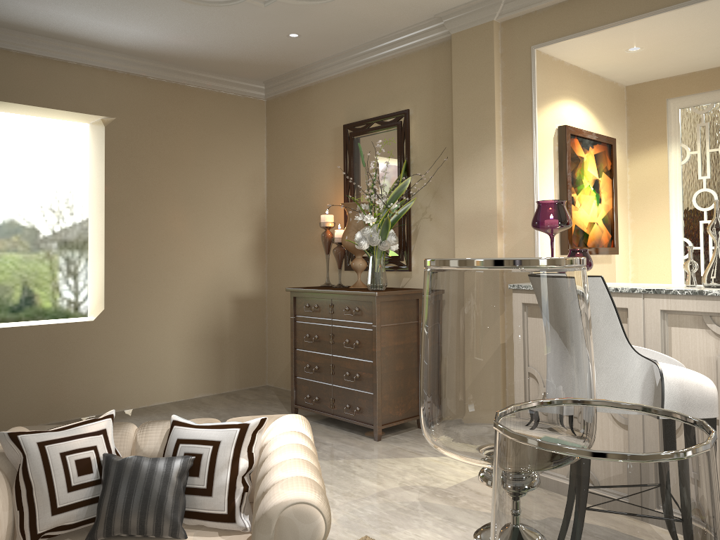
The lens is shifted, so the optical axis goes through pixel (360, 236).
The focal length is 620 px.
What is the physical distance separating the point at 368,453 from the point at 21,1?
2.99m

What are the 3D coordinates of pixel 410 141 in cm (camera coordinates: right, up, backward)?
(31, 58, -383)

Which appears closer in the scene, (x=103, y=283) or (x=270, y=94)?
(x=103, y=283)

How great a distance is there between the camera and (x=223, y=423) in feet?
5.22

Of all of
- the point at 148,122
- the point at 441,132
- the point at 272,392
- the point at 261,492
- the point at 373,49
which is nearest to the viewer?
the point at 261,492

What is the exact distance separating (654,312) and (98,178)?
3.47 meters

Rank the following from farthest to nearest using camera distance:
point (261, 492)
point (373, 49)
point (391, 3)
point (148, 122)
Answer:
point (148, 122)
point (373, 49)
point (391, 3)
point (261, 492)

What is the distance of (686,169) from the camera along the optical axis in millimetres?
3698

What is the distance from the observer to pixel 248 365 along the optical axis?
479 centimetres

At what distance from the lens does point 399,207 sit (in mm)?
3573

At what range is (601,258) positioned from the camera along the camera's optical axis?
3.66 metres

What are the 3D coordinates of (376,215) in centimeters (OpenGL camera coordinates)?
(9, 12, -352)

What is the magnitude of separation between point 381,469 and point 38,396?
222 cm

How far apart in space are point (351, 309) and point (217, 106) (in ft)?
6.77

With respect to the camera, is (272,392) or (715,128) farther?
(272,392)

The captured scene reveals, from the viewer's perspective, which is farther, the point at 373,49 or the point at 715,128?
the point at 373,49

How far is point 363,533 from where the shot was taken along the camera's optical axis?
88.7 inches

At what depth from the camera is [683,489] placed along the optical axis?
57 centimetres

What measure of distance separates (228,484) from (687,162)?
3324mm

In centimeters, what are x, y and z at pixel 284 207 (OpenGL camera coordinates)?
(-58, 23, -478)

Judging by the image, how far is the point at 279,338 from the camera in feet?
15.7

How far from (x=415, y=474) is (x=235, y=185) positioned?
271cm

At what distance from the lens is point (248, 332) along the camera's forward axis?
15.8ft
